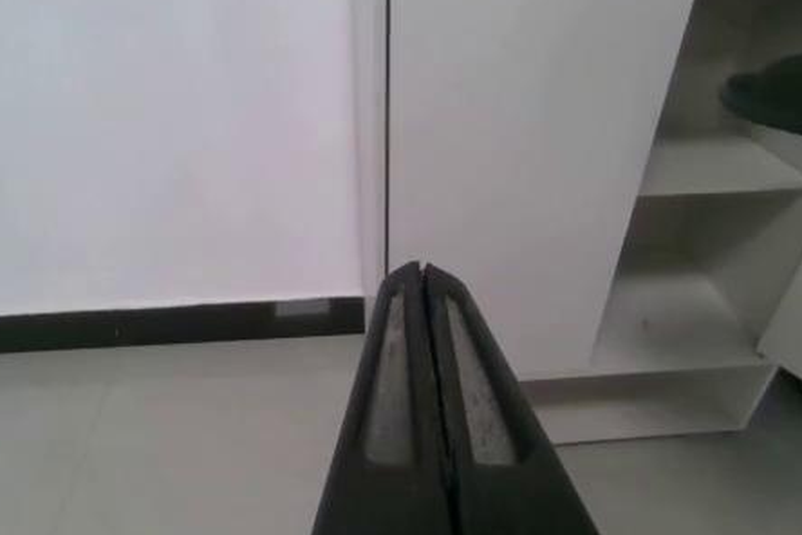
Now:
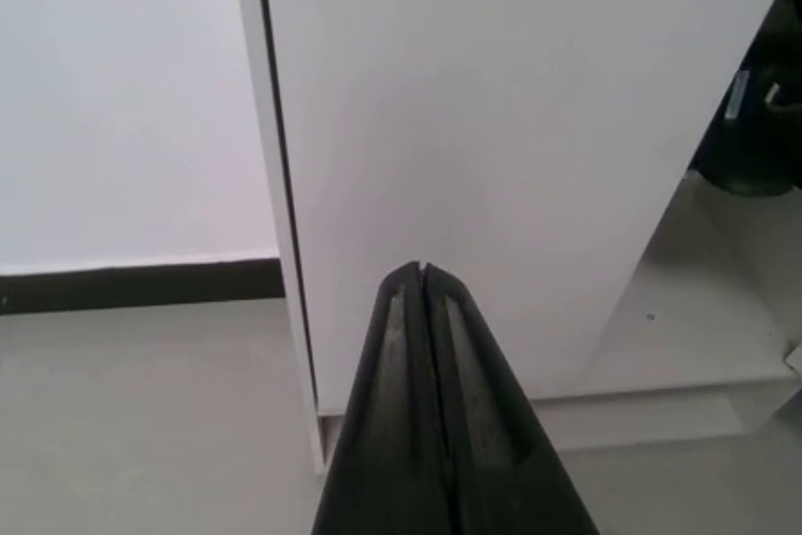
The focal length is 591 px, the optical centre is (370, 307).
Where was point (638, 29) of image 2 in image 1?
[595, 89]
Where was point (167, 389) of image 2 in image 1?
[250, 398]
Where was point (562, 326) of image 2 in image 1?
[566, 305]
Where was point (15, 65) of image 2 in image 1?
[168, 145]
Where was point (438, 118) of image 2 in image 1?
[483, 142]
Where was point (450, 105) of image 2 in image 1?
[491, 134]
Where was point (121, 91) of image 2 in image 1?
[239, 163]
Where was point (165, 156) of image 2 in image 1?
[262, 212]
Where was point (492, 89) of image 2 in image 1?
[514, 124]
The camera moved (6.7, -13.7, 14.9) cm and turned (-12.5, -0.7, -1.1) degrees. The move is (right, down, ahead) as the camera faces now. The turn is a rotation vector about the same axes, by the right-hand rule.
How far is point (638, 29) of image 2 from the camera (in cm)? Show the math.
Same point in image 1: (595, 89)
Lens distortion: small
With the camera's turn undone = (595, 89) rotated by (12.5, 0.7, 1.1) degrees = (636, -70)
Shift in y = -70 − 29 = -99 px
Pixels from centre = -70 − 307 = -377 px
Depth = (focal length × move down − pixels from centre × move ahead) / shift = (591 × (-13.7) − (-377) × 14.9) / (-99) = (-8096.7 − (-5617.3)) / (-99) = -2479.4 / (-99) = 25.0 cm
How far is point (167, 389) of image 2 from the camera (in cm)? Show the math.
Same point in image 1: (250, 398)
Lens distortion: small
With the camera's turn undone = (250, 398) rotated by (12.5, 0.7, 1.1) degrees = (258, 266)
Shift in y = 266 − 389 = -123 px
Pixels from centre = 266 − 307 = -41 px
Depth = (focal length × move down − pixels from centre × move ahead) / shift = (591 × (-13.7) − (-41) × 14.9) / (-123) = (-8096.7 − (-610.9)) / (-123) = -7485.8 / (-123) = 60.9 cm
